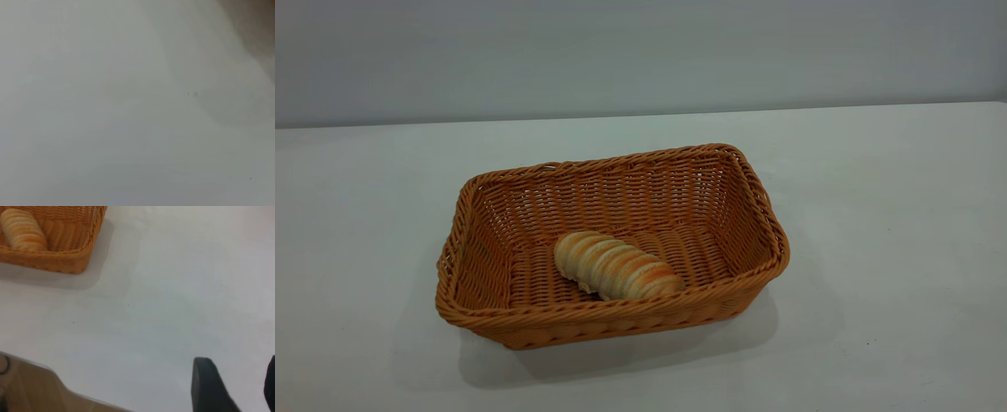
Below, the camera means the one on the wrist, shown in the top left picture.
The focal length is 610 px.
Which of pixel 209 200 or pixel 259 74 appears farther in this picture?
pixel 259 74

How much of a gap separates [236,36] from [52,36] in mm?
156

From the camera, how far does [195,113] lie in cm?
48.0

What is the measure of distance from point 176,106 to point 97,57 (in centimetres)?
8.2

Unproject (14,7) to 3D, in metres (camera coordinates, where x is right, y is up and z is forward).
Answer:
(-0.107, 0.084, 0.549)

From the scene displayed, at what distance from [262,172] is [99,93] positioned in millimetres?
145

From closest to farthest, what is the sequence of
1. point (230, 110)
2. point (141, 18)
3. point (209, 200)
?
point (209, 200) → point (230, 110) → point (141, 18)

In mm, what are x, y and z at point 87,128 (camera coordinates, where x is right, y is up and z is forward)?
(-39, -20, 482)

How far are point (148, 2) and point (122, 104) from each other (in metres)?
0.105

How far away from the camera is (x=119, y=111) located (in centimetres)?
48.8

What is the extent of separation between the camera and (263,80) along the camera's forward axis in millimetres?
490

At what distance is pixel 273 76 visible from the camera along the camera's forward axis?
0.491 metres

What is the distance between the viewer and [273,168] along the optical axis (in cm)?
45.1

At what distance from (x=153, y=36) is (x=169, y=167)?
123 millimetres

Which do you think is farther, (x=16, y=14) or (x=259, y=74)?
(x=16, y=14)

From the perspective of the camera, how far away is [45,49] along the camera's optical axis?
1.720ft

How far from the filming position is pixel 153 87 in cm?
49.6

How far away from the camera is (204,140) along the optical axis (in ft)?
1.535

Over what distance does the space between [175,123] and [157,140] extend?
0.020m

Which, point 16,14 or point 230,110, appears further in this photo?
point 16,14

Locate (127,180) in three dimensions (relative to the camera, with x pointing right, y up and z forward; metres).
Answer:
(-0.007, -0.058, 0.457)

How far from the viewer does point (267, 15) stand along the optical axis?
52.2cm

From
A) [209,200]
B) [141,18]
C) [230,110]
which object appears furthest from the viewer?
[141,18]
